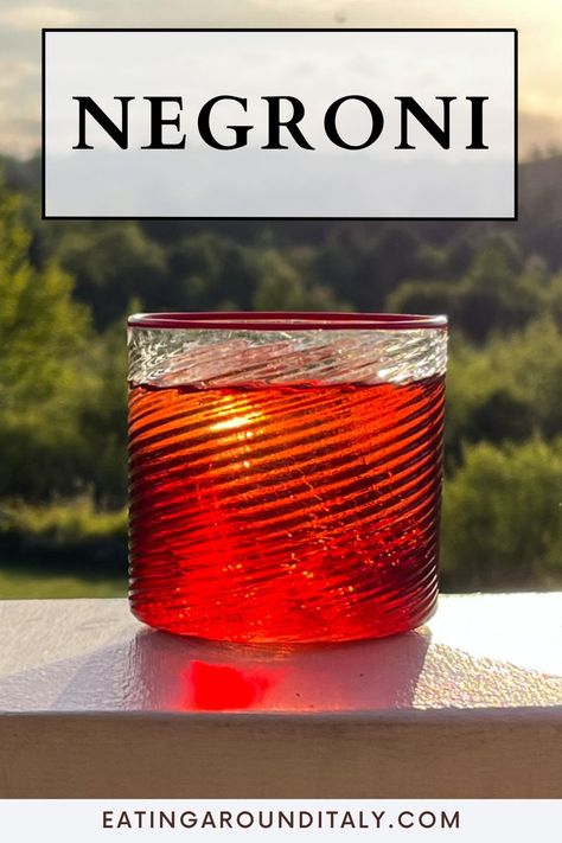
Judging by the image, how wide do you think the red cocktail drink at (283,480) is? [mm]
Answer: I'd say 85mm.
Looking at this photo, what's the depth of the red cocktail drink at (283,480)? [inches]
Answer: The camera is 17.2in from the red cocktail drink at (283,480).
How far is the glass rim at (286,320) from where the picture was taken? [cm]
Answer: 45.0cm from the camera.
